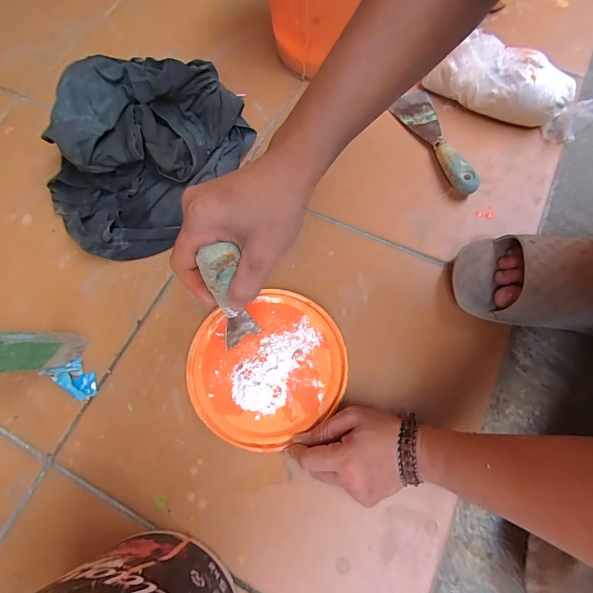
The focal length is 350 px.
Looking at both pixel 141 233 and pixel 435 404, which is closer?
pixel 435 404

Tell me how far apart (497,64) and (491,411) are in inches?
18.42

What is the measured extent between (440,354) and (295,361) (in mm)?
162

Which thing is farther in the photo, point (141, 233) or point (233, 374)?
point (141, 233)

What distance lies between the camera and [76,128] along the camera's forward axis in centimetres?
43.8

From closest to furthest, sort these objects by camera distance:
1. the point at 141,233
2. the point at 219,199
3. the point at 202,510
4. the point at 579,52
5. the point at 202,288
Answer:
the point at 219,199 → the point at 202,288 → the point at 202,510 → the point at 141,233 → the point at 579,52

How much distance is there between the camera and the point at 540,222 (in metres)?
0.46

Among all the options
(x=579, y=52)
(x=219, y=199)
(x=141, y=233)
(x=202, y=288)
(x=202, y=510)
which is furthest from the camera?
(x=579, y=52)

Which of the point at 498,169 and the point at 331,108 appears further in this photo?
the point at 498,169

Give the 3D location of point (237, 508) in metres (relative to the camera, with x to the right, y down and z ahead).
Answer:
(-0.060, 0.215, 0.356)

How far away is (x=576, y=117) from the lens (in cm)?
48.3

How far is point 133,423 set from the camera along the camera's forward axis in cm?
38.7

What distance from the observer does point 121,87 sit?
0.46 metres

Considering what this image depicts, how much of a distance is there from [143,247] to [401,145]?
37.8cm

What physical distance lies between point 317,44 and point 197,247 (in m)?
0.41

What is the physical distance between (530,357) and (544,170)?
0.28 metres

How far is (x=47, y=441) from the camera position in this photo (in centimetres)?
38.8

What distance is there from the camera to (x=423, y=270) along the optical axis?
0.44 metres

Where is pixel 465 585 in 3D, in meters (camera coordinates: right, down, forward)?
(0.160, 0.274, 0.333)

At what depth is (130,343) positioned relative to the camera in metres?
0.42

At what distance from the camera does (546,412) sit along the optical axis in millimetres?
390

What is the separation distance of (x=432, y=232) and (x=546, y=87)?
0.26 meters

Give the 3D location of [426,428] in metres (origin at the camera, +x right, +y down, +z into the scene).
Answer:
(0.117, 0.118, 0.316)
